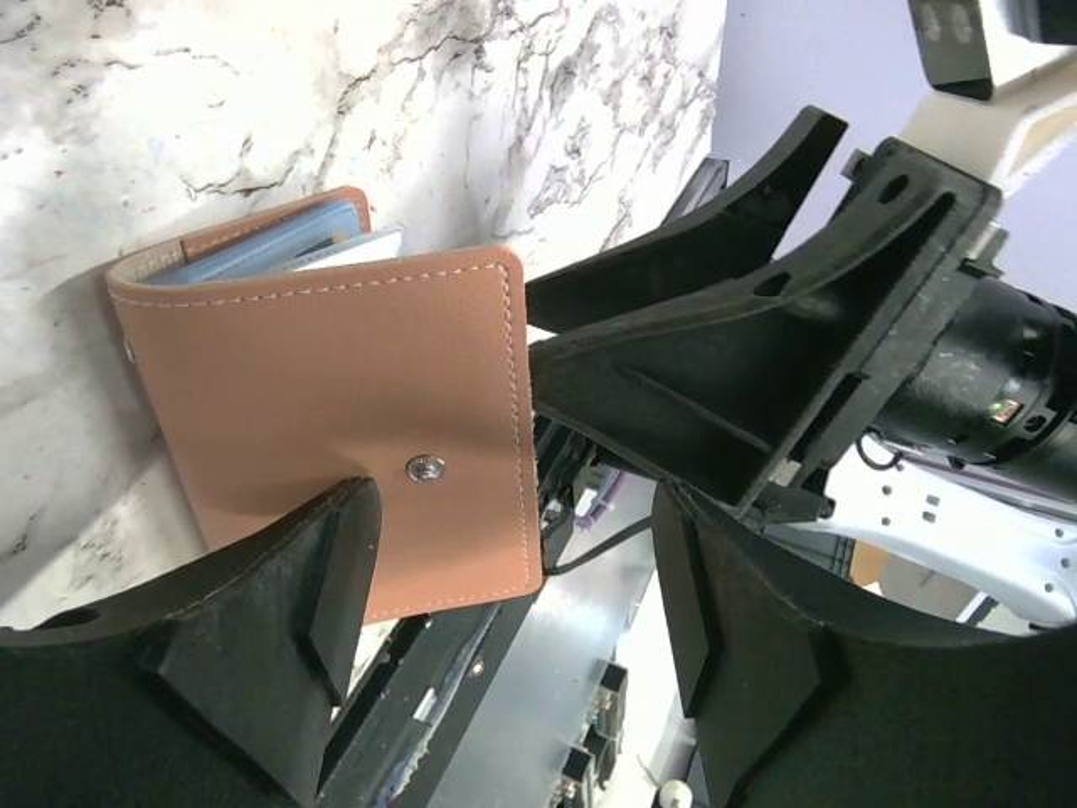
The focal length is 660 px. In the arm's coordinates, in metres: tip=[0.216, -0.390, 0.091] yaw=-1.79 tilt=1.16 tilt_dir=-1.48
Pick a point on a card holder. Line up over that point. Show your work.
Card holder: pixel (293, 382)
Where the gripper would land: (498, 490)
Error right in the picture ≈ -0.021 m
Error up in the picture ≈ 0.032 m
Picture right, in the arm's axes = (cos(yaw), sin(yaw)) = (cos(-1.79), sin(-1.79)) = (-0.217, -0.976)
Picture up, in the arm's axes = (-sin(yaw), cos(yaw)) = (0.976, -0.217)
Move = error right × picture right + error up × picture up = -0.021 × (-0.217, -0.976) + 0.032 × (0.976, -0.217) = (0.036, 0.014) m
Goal = tip + move = (0.216, -0.390) + (0.036, 0.014) = (0.252, -0.376) m
Length of the move = √(0.036² + 0.014²) = 0.039 m
Lined up before moving (within 0.02 m)? 0.039 ≥ 0.02, so no
